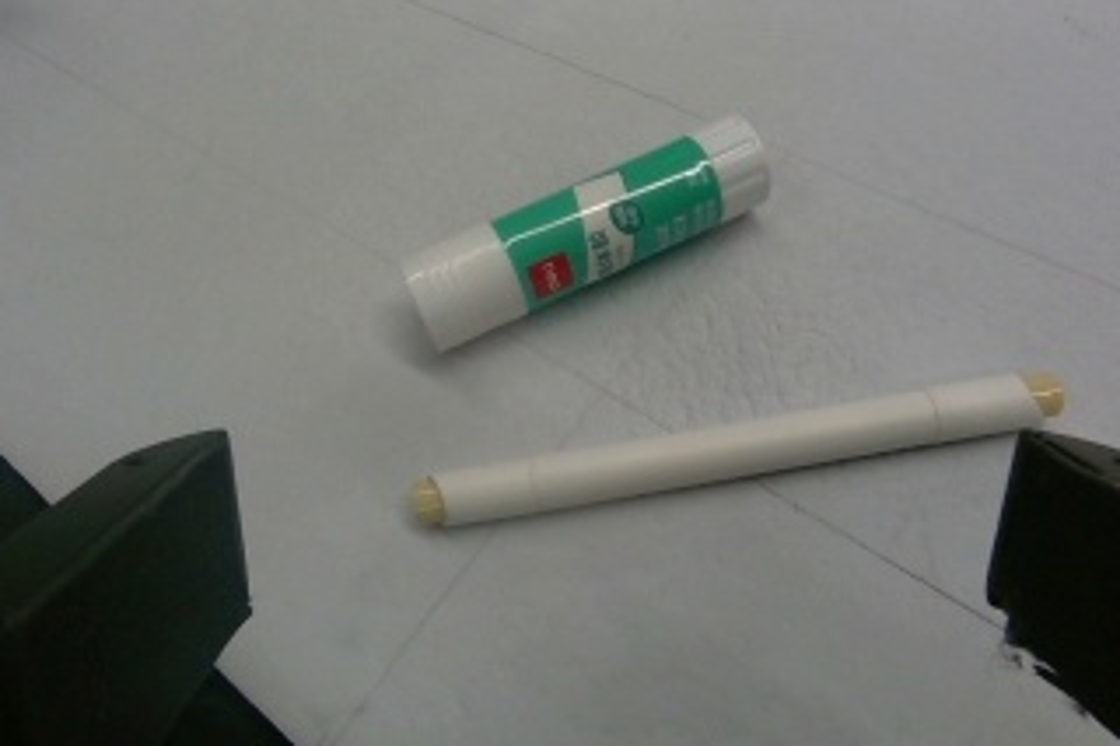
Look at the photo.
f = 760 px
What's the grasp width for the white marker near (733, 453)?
roughly 1.3 centimeters
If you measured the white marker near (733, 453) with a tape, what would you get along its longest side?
close to 14.9 centimeters
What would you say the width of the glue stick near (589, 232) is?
Around 2.4 centimeters, I'd say.
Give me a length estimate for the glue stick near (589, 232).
It measures roughly 9.6 centimeters.
